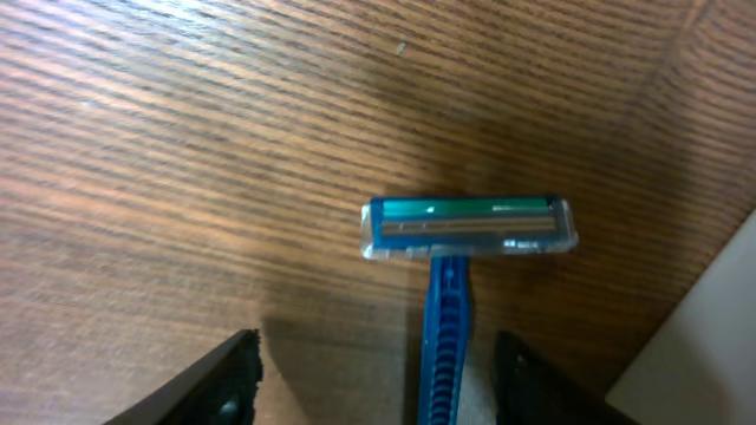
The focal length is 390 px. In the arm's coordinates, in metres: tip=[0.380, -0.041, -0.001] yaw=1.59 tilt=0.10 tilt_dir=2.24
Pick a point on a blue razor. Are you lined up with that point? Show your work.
Blue razor: at (447, 229)
Where the gripper would land: (372, 316)
Offset right in the picture ≈ 0.014 m
Offset up in the picture ≈ 0.035 m
Picture right, in the arm's axes = (cos(yaw), sin(yaw)) = (cos(1.59), sin(1.59)) = (-0.019, 1.000)
Picture up, in the arm's axes = (-sin(yaw), cos(yaw)) = (-1.000, -0.019)
Move = offset right * picture right + offset up * picture up = 0.014 * (-0.019, 1.000) + 0.035 * (-1.000, -0.019) = (-0.035, 0.013) m
New position = tip + move = (0.380, -0.041) + (-0.035, 0.013) = (0.345, -0.028) m
Distance to move = sqrt((-0.035)^2 + 0.013^2) = 0.037 m
Lined up (within 0.02 m)? 0.037 >= 0.02, so no
